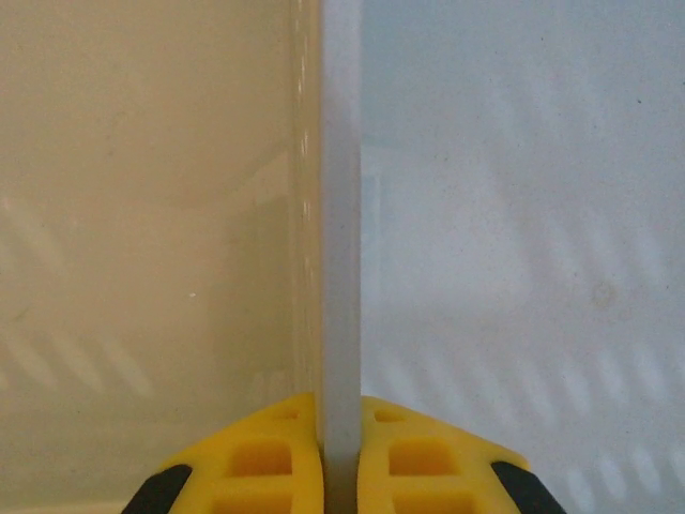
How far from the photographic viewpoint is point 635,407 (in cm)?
15.6

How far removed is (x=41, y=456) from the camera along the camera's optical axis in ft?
0.47

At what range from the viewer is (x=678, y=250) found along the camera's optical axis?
0.15 metres

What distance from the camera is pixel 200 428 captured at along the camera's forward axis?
14.3cm

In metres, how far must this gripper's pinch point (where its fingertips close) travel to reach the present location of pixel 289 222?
0.07

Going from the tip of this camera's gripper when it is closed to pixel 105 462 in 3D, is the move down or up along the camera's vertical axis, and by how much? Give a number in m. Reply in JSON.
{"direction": "down", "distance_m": 0.035}

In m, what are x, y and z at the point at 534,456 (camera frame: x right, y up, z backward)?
(0.074, -0.074, -0.155)

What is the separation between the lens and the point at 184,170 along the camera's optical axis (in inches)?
5.19

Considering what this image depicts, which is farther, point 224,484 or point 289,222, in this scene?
point 289,222

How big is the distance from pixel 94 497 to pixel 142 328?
64mm

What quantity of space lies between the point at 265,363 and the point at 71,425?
6.9cm

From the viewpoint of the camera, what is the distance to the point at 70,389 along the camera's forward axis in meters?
0.14

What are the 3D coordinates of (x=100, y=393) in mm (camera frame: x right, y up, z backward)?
(-79, -45, -140)

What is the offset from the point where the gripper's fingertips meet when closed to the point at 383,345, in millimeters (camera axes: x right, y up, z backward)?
(16, 5, -53)

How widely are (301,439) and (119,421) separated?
0.10 m

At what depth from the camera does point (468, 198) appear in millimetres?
142

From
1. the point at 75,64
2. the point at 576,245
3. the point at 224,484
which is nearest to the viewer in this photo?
the point at 224,484

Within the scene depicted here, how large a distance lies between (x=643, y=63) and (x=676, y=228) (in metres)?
0.06

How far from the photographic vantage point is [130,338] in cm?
13.7

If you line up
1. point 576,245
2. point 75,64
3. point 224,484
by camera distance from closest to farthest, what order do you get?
point 224,484
point 75,64
point 576,245

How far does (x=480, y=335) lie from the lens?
5.82 inches

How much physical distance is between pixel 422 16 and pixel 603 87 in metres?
0.07

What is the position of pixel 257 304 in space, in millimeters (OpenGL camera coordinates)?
(-26, -15, -138)

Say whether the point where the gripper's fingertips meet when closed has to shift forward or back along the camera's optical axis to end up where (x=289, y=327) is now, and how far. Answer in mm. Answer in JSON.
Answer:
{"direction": "forward", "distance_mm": 47}

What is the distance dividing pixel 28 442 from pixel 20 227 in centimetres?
7.3

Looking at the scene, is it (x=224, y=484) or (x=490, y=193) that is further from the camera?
(x=490, y=193)
